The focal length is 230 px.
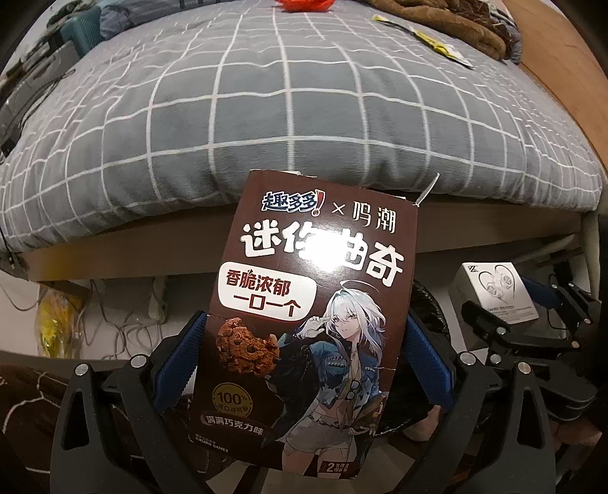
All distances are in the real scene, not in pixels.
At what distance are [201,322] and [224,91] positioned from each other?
0.462ft

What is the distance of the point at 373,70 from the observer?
0.440 feet

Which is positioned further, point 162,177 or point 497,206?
point 497,206

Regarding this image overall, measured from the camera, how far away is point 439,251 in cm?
64.1

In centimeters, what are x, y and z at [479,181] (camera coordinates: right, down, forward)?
(15.3, -5.9, 15.3)

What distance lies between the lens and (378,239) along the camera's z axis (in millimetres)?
104

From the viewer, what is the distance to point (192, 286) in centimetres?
59.4

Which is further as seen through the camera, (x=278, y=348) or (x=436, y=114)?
(x=436, y=114)

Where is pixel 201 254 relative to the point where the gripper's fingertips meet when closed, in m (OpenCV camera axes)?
(-0.126, -0.029, 0.145)

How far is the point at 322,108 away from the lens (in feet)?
0.420

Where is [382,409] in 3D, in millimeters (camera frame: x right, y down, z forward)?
(37, 73, 85)

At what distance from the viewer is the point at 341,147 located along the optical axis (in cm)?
13.4

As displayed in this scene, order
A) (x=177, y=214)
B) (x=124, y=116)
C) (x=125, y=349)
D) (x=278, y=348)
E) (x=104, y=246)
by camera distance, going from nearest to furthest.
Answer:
(x=278, y=348) → (x=124, y=116) → (x=177, y=214) → (x=104, y=246) → (x=125, y=349)

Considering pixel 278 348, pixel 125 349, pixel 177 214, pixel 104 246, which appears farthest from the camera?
pixel 125 349

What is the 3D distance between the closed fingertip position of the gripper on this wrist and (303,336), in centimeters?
3.7

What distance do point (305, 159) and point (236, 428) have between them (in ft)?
0.492

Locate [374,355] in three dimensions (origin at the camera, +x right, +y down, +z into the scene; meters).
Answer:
(0.032, 0.046, 0.091)

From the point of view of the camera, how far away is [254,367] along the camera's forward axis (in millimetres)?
90

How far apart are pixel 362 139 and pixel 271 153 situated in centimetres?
5.9

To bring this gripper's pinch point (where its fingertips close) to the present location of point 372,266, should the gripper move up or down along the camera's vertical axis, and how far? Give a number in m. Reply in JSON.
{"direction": "up", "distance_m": 0.027}

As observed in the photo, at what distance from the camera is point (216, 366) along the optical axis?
90 millimetres

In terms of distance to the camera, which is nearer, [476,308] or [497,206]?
[476,308]

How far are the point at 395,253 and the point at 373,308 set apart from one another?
0.027 meters

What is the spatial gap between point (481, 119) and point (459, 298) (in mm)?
162

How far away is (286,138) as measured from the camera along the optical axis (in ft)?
0.422

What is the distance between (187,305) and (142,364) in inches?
23.10

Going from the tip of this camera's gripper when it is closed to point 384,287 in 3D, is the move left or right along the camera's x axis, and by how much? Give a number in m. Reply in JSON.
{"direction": "right", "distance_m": 0.037}
